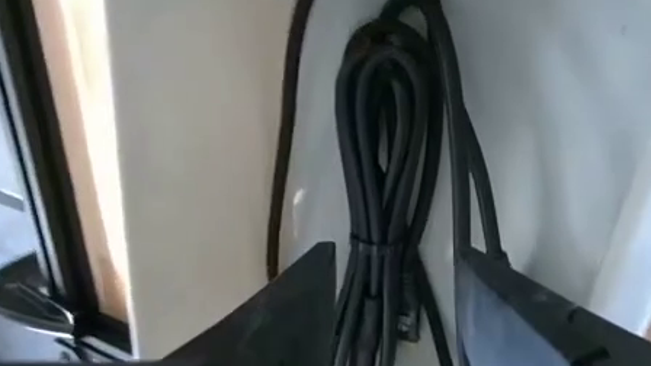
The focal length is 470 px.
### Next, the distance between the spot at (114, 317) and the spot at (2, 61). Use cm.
approximately 16.9 centimetres

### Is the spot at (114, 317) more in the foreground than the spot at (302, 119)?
no

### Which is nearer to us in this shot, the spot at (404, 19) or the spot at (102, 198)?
the spot at (404, 19)

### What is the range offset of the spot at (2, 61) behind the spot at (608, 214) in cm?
approximately 11.5 centimetres

